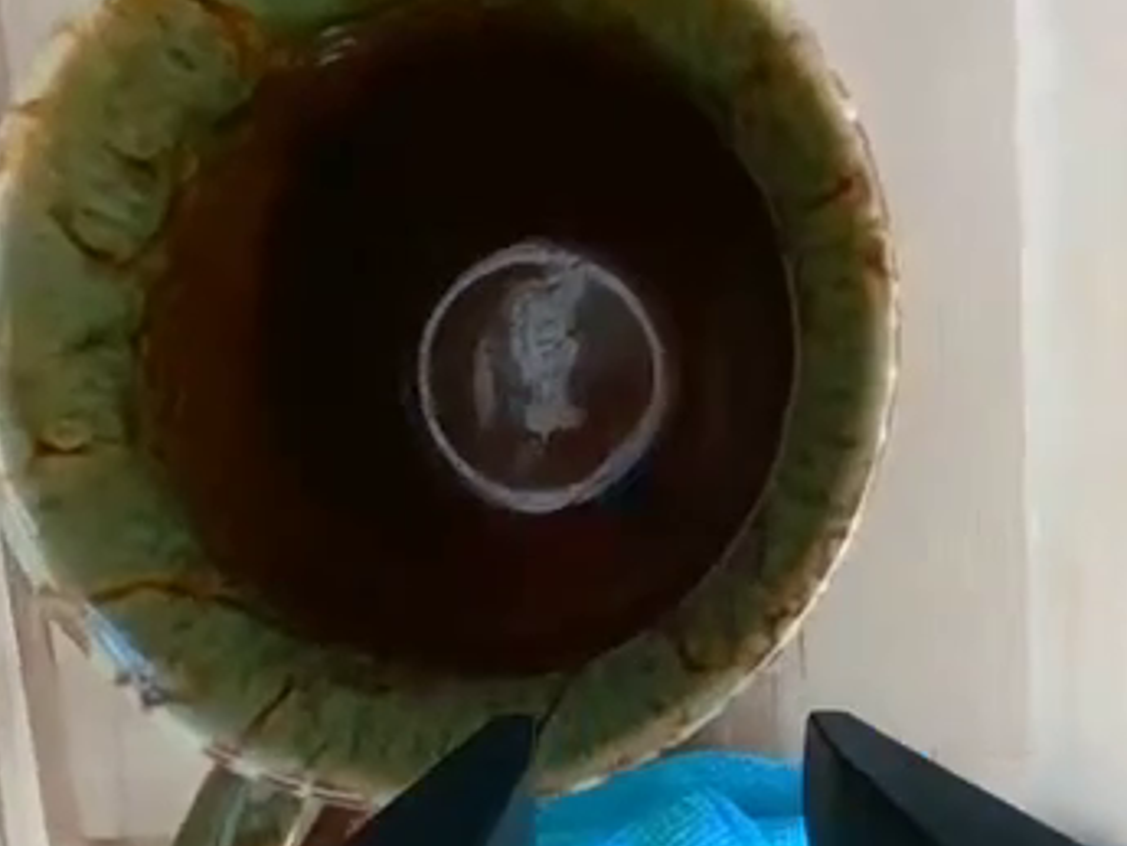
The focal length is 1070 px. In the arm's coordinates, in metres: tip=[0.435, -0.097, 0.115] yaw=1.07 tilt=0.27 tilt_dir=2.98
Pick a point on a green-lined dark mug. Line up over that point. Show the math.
Green-lined dark mug: at (436, 266)
Where the gripper would land: (681, 746)
Error right in the picture ~ -0.048 m
Error up in the picture ~ 0.068 m
Picture right, in the arm's axes = (cos(yaw), sin(yaw)) = (cos(1.07), sin(1.07)) = (0.480, 0.877)
Picture up, in the arm's axes = (-sin(yaw), cos(yaw)) = (-0.877, 0.480)
Move = error right * picture right + error up * picture up = -0.048 * (0.480, 0.877) + 0.068 * (-0.877, 0.480) = (-0.083, -0.009) m
Target = tip + move = (0.435, -0.097) + (-0.083, -0.009) = (0.352, -0.106) m
Distance to move = sqrt((-0.083)**2 + (-0.009)**2) = 0.083 m
Lined up before moving (within 0.02 m)? 0.083 >= 0.02, so no
